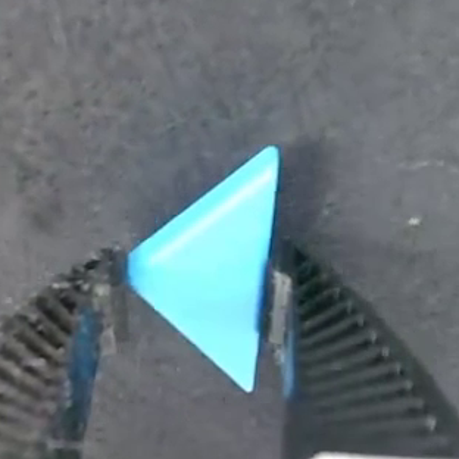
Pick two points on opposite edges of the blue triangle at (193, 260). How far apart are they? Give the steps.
True span ≈ 2.4 cm
Edges: (132, 254), (265, 269)
Span in pixels = √((265 - 132)² + (269 - 254)²) = 134 px
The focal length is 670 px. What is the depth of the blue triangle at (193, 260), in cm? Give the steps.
Distance from the camera = focal length × true span / span in pixels = 670 × 2.4 / 134 = 12.0 cm
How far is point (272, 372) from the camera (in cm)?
14.8
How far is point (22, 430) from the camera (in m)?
0.09
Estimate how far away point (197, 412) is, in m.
0.15
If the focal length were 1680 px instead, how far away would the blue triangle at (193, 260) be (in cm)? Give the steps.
Distance from the camera = focal length × true span / span in pixels = 1680 × 2.4 / 134 = 30.1 cm
